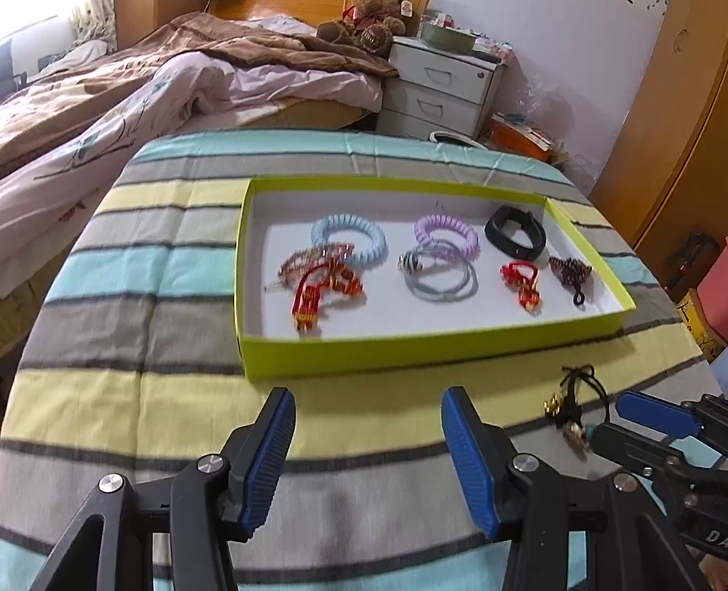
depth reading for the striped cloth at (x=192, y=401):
0.15 m
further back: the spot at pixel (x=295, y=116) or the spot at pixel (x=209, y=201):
The spot at pixel (x=295, y=116)
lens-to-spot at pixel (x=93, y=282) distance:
0.19 m
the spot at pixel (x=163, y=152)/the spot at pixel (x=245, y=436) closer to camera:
The spot at pixel (x=245, y=436)
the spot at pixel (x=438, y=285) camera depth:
0.24 m
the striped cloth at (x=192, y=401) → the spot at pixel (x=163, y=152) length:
0.30 m
